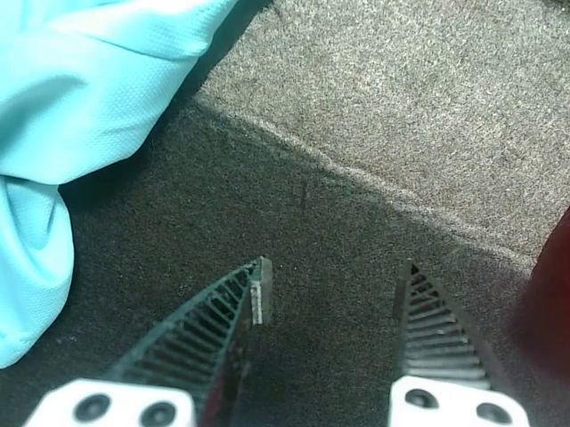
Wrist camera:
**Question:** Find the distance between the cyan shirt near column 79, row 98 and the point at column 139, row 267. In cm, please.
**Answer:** Roughly 7.9 cm

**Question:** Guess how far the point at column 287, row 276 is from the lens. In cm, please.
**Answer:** Roughly 19.4 cm

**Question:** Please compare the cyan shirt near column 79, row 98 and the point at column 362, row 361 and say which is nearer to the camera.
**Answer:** The cyan shirt near column 79, row 98

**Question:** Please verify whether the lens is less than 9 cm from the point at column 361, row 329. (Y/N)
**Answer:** N

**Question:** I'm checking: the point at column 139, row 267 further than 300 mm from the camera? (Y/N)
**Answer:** N

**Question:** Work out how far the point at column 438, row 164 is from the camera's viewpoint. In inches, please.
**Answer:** Roughly 7.4 in

